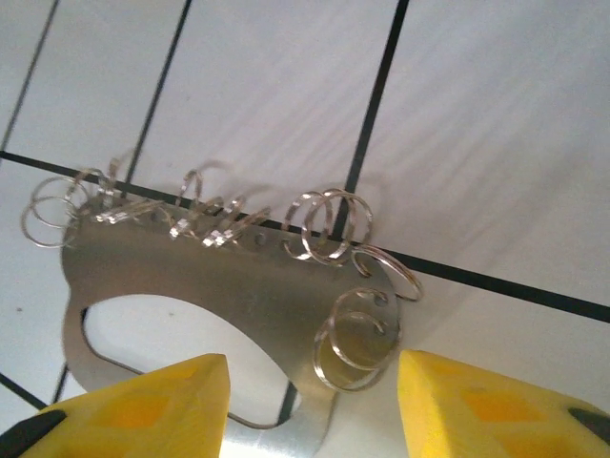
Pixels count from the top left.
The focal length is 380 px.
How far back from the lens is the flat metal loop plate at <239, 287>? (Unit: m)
0.133 meters.

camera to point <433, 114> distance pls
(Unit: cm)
11.9 centimeters.

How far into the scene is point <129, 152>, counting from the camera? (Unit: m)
0.167 meters.

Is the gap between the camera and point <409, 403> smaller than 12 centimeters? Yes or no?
Yes.

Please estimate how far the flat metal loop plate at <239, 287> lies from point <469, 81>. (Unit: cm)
10.1 centimeters.

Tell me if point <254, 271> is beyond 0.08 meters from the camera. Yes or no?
Yes.

